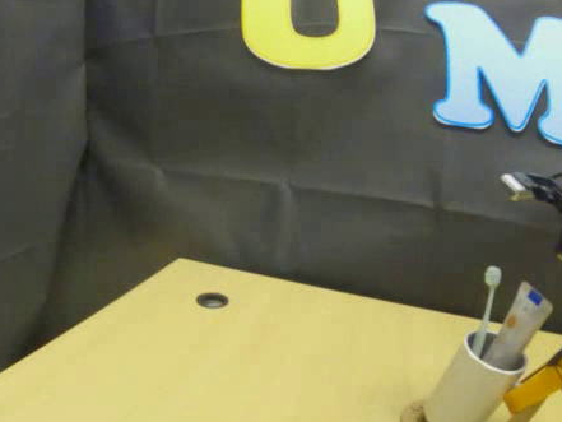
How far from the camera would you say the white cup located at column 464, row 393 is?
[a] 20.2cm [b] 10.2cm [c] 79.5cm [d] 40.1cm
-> [d] 40.1cm
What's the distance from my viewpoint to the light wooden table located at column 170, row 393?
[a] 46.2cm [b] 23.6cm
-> [a] 46.2cm
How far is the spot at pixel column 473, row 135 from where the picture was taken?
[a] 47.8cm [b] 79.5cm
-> [b] 79.5cm
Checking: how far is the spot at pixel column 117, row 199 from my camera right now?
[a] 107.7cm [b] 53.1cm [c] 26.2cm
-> [a] 107.7cm
